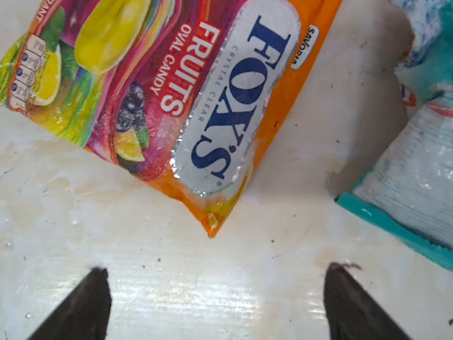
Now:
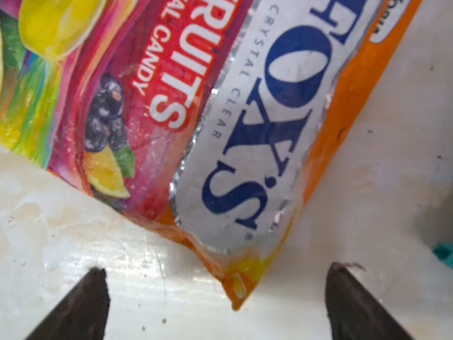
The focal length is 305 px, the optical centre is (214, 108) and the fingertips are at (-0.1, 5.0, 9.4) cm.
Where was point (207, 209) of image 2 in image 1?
[194, 165]
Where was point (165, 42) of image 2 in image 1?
[171, 64]
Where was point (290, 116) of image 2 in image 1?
[244, 109]
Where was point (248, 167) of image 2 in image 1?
[219, 139]
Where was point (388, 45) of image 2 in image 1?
[303, 71]
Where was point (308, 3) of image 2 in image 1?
[253, 45]
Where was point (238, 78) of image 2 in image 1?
[214, 86]
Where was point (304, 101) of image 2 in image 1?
[252, 100]
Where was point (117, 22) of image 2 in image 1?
[142, 52]
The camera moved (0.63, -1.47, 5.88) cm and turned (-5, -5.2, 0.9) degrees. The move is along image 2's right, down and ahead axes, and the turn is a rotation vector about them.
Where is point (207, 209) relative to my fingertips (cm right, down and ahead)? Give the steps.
Match in image 1: (194, 165)
Lens distortion: small
Corrected for the turn = (194, 165) rotated by (5, 5.2, -0.9) degrees = (222, 138)
Parallax in y = 138 - 209 = -71 px
Pixels from centre = 138 - 108 = 30 px
Depth = (focal length · move down - pixels from centre · move ahead) / parallax = (305 · (-1.47) - 30 · 5.88) / (-71) = (-448.35 - 176.4) / (-71) = -624.75 / (-71) = 8.8 cm
Right of the camera ≈ -0.2 cm
Down from the camera ≈ 2.7 cm
From the fingertips = (right, down, depth) - fingertips = (-0.2, 2.7, 8.8) - (-0.1, 5.0, 9.4) = (-0.1, -2.3, -0.6) cm
Between the fingers? no
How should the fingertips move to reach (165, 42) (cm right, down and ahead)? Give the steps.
Match in image 1: (171, 64)
Lens distortion: small
Corrected for the turn = (171, 64) rotated by (5, 5.2, -0.9) degrees = (198, 37)
Parallax in x = 198 - 165 = 33 px
Pixels from centre = 198 - 214 = -16 px
Depth = (focal length · move right - pixels from centre · move ahead) / parallax = (305 · 0.63 - (-16) · 5.88) / 33 = (192.15 - (-94.08)) / 33 = 286.23 / 33 = 8.7 cm
Right of the camera = (x - centre x) · depth / focal length = (165 - 214) · 8.7 / 305 = -1.4 cm
Down from the camera = (y - centre y) · depth / focal length = (42 - 108) · 8.7 / 305 = -1.9 cm
From the fingertips = (right, down, depth) - fingertips = (-1.4, -1.9, 8.7) - (-0.1, 5.0, 9.4) = (-1.3, -6.9, -0.7) cm
Between the fingers? no
